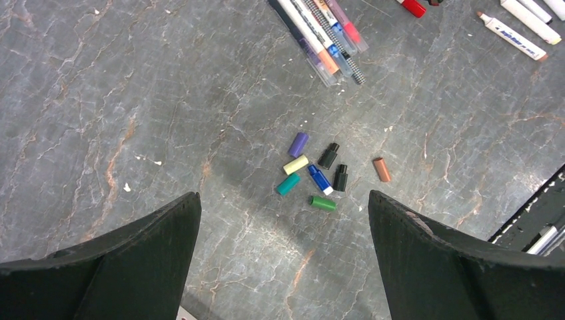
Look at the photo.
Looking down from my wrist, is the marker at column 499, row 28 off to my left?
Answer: nope
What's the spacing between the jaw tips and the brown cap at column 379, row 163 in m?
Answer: My estimate: 0.243 m.
